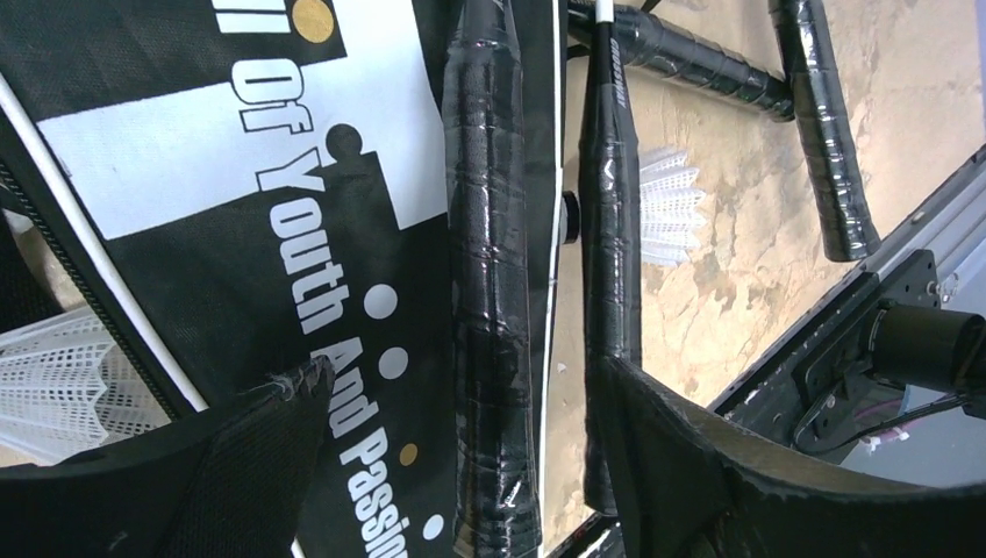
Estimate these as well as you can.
1. From the fingertips, how far forward (along the gripper axis) is the zip at pixel <8, 180>?
0.4 inches
2. Q: lateral offset of the zip at pixel <8, 180> from the end effector's fingertips.
left by 4.0 inches
3. How far should I advance the hand so its fingertips are level with the shuttlecock at pixel <672, 197>?
4.1 inches
4. Estimate how far the shuttlecock at pixel <672, 197> sits to the left or right of the gripper tips.
right by 3.4 inches
